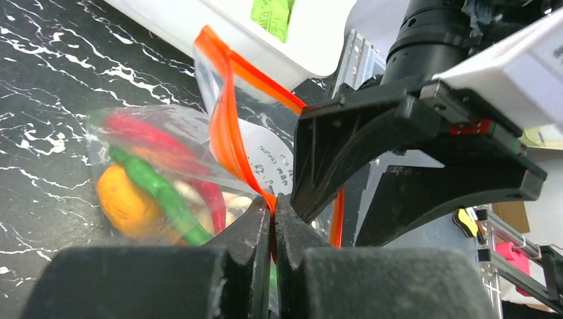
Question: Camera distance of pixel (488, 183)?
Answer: About 16.2 cm.

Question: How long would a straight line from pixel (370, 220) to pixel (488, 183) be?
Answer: Roughly 8.5 cm.

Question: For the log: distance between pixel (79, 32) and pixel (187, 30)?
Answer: Roughly 14.1 cm.

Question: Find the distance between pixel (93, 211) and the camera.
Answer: Close to 32.2 cm.

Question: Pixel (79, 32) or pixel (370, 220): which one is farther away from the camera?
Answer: pixel (79, 32)

